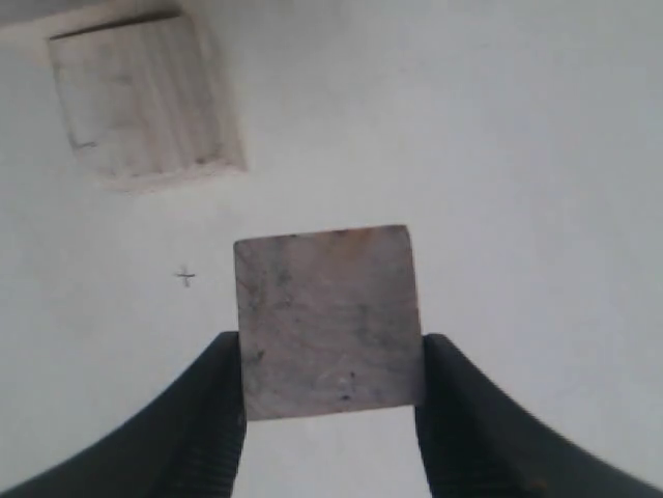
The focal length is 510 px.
Out of the smallest cube seen at (327, 322) and the smaller cube seen at (144, 95), which one is the farther away?
The smaller cube.
What is the distance between the smaller cube seen at (144, 95) and the smallest cube seen at (327, 322), measured point to point?
10.5 cm.
Before the grasp: does the smallest cube seen at (327, 322) fit within a 5 cm grip aperture? (yes/no)
Yes.
